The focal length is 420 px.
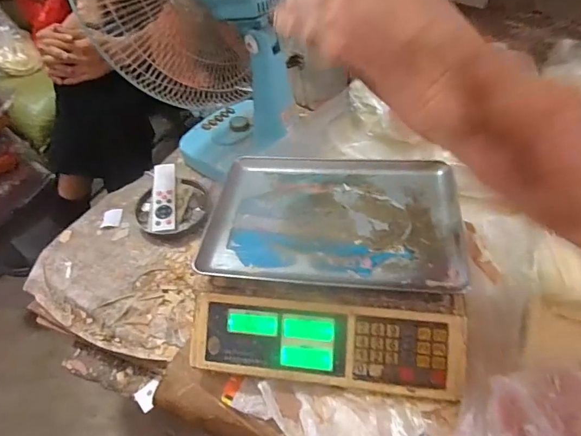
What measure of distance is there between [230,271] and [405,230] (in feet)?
0.770

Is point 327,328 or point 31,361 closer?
point 327,328

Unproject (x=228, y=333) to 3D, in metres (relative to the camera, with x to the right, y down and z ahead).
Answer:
(-0.079, 0.147, 0.535)

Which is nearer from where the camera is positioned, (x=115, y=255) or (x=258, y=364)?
(x=258, y=364)

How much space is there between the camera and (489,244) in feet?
2.075

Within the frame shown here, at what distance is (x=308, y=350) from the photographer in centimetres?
51.3

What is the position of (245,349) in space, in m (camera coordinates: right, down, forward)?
(-0.057, 0.166, 0.530)

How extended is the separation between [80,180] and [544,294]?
3.485ft

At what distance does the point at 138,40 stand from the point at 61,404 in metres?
0.797

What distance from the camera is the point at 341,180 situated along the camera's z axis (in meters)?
0.635

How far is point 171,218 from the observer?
2.423ft

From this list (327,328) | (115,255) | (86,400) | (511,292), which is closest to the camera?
(327,328)

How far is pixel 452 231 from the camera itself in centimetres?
53.8

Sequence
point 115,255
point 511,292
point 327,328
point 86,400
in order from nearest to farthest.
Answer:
1. point 327,328
2. point 511,292
3. point 115,255
4. point 86,400

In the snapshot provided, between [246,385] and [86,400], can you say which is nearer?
[246,385]

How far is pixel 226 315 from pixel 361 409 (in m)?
0.199

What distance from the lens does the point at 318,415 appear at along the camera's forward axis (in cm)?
50.1

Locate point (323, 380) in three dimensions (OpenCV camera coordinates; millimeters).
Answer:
(40, 197, 509)

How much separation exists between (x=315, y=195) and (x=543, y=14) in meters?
1.031

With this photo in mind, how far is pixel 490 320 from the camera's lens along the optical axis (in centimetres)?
56.3

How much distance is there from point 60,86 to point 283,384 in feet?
2.799

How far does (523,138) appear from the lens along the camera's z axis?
228mm

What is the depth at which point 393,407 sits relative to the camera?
1.607 ft
